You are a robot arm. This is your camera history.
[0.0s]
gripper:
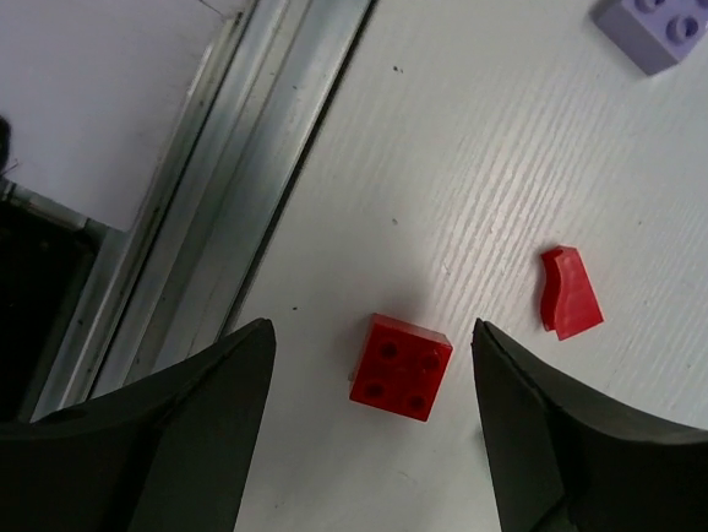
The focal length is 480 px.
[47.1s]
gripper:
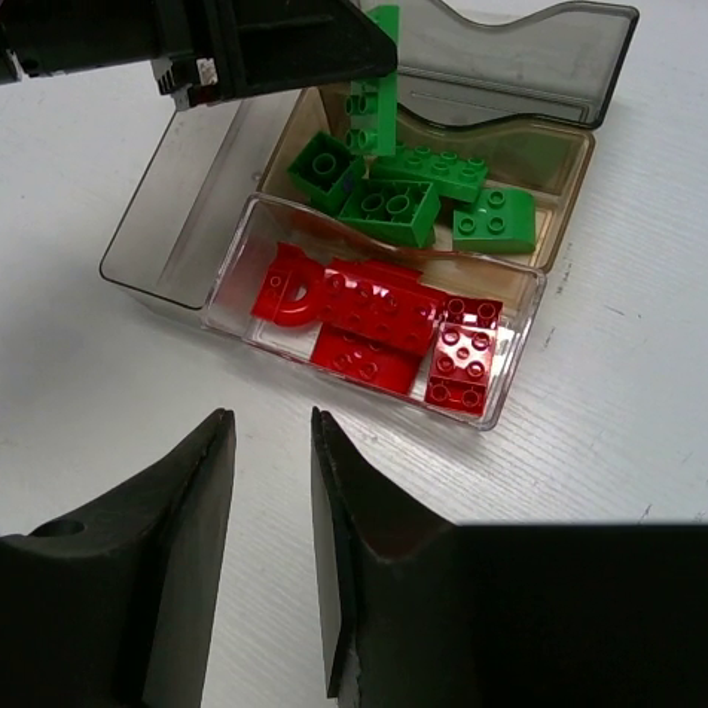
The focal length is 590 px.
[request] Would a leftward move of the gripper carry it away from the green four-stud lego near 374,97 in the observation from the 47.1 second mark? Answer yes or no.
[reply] Yes
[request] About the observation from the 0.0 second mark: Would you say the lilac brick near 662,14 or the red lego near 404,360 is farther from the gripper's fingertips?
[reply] lilac brick
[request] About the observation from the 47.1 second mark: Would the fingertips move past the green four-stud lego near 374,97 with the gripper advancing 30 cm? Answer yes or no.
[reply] Yes
